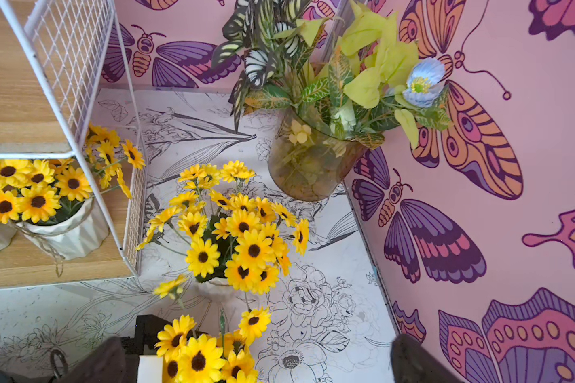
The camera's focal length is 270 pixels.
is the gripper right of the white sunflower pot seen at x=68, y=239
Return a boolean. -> true
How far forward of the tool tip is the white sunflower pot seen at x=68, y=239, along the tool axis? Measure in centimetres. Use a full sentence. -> To be level with the white sunflower pot seen at x=68, y=239, the gripper must still advance 21.6 cm.
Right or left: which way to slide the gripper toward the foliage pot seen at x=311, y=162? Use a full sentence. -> The foliage pot seen at x=311, y=162 is positioned to the gripper's right.
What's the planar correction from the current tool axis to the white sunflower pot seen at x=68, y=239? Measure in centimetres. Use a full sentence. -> The in-plane displacement from the gripper axis to the white sunflower pot seen at x=68, y=239 amounts to 23.7 cm left and 10.7 cm down.
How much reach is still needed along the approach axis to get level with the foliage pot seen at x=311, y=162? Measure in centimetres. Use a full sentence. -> Only counting the approach direction, the foliage pot seen at x=311, y=162 is forward of the fingertip plane by 34.4 cm.
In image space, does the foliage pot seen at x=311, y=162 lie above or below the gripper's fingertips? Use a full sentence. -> The foliage pot seen at x=311, y=162 appears above the gripper's fingertips in the image.
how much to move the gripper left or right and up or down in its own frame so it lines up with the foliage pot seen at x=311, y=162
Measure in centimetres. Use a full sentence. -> The alignment correction needed for the foliage pot seen at x=311, y=162 in the tool frame is 8.1 cm right and 5.7 cm down.
